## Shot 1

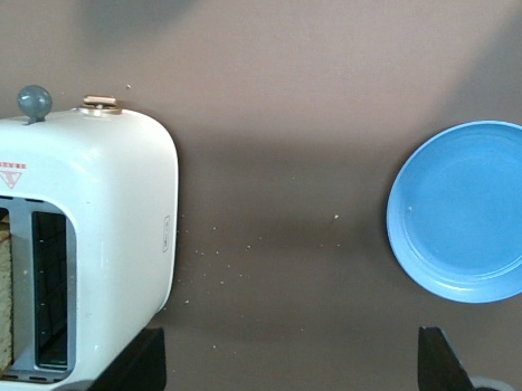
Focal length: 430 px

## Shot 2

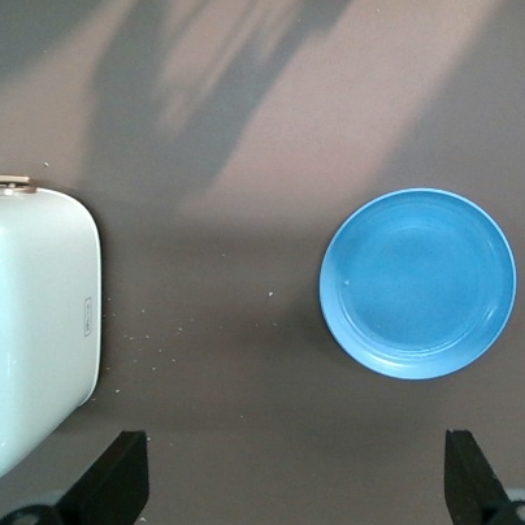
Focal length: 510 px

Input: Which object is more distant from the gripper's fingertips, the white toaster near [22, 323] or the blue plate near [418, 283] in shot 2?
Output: the blue plate
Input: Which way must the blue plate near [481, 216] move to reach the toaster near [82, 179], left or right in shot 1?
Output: left
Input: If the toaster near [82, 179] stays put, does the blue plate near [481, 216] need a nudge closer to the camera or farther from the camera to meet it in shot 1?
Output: closer
